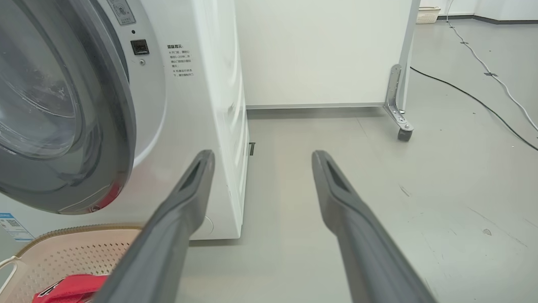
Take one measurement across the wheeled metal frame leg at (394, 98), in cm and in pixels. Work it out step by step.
Actual span ≈ 25.0 cm
Opposite edges: (390, 74), (402, 140)
Apparent span = √((402 − 390)² + (140 − 74)²) = 67 px
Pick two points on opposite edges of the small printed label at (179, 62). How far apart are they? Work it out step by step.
Actual span ≈ 4.5 cm
Opposite edges: (177, 43), (182, 77)
Apparent span = √((182 − 177)² + (77 − 43)²) = 34 px
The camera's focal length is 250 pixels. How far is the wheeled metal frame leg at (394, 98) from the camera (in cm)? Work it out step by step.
Distance = focal length × actual span ÷ apparent span = 250 × 25.0 ÷ 67 = 93.3 cm
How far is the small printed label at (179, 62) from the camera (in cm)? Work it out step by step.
Distance = focal length × actual span ÷ apparent span = 250 × 4.5 ÷ 34 = 33.1 cm
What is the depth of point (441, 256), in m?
0.521
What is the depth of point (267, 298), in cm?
48.0
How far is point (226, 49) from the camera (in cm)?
49.7
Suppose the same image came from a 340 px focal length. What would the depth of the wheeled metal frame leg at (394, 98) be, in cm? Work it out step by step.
Distance = focal length × actual span ÷ apparent span = 340 × 25.0 ÷ 67 = 126.9 cm
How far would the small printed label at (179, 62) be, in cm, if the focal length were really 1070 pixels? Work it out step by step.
Distance = focal length × actual span ÷ apparent span = 1070 × 4.5 ÷ 34 = 141.6 cm
